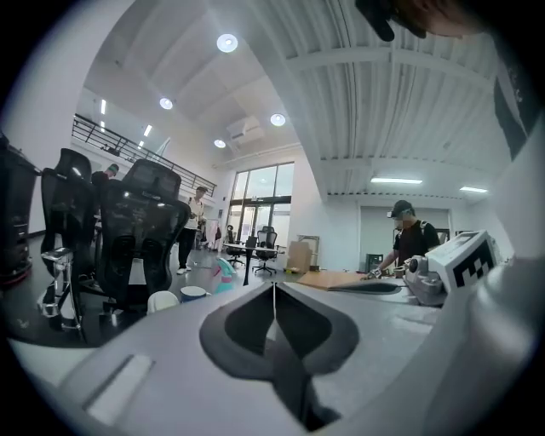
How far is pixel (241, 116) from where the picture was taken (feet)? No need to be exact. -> Approx. 14ft
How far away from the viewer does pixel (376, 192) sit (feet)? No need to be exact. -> Approx. 11ft
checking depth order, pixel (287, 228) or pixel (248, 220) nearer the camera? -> Pixel (287, 228)
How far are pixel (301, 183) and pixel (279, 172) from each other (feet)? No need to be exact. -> Approx. 4ft
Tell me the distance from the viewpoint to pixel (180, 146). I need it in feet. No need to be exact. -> Approx. 15ft
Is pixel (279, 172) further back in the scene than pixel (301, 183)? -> Yes
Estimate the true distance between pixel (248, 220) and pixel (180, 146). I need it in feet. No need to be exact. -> Approx. 15ft
